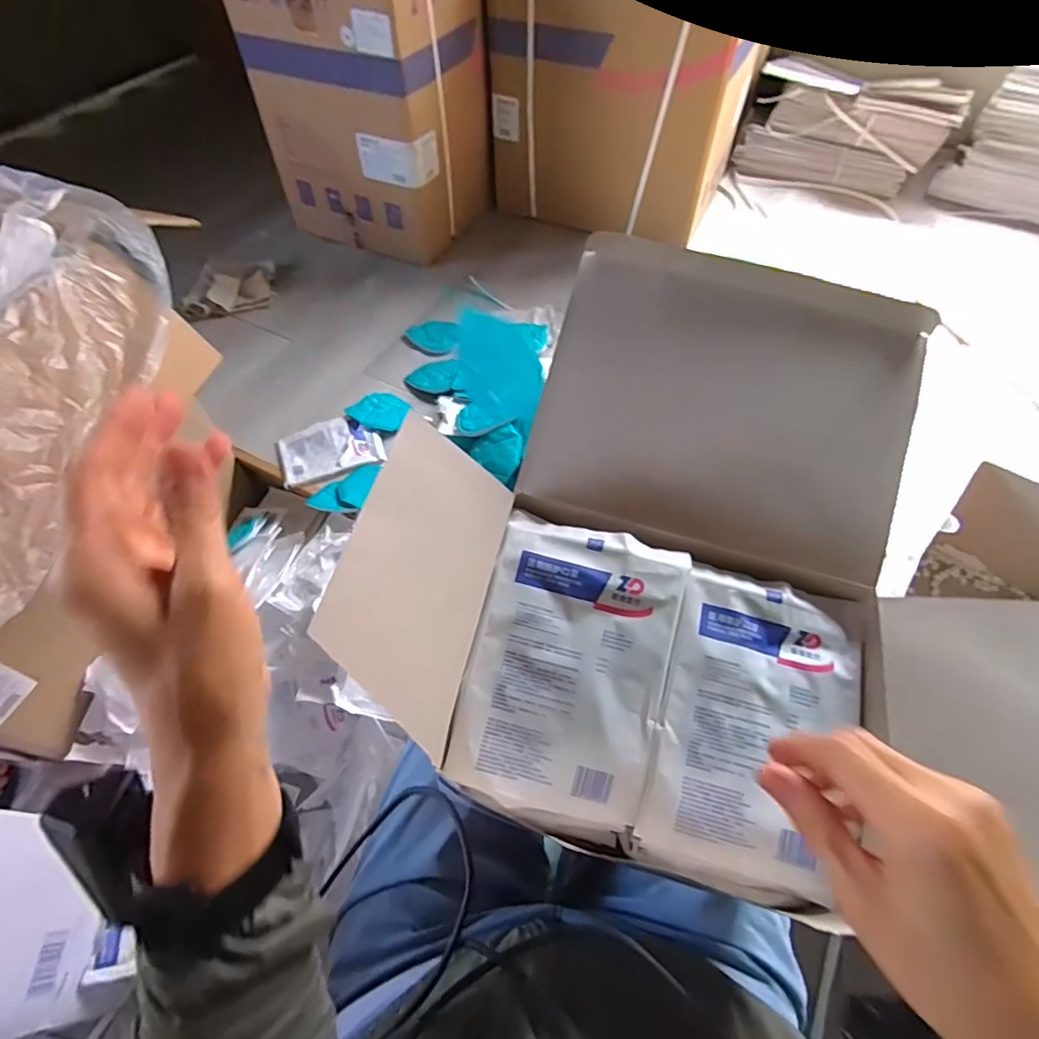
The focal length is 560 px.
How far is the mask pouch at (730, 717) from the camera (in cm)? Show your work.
Edge pixels: (792, 591), (726, 894)
Actual size: about 20.3 cm
Size in the image = sqrt((792 - 726)^2 + (894 - 591)^2) = 310 px
Distance from the camera = focal length * actual size / size in the image = 560 * 20.3 / 310 = 36.7 cm
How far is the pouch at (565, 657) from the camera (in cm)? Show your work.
Edge pixels: (598, 531), (534, 829)
Actual size: about 20.1 cm
Size in the image = sqrt((598 - 534)^2 + (829 - 531)^2) = 305 px
Distance from the camera = focal length * actual size / size in the image = 560 * 20.1 / 305 = 36.9 cm
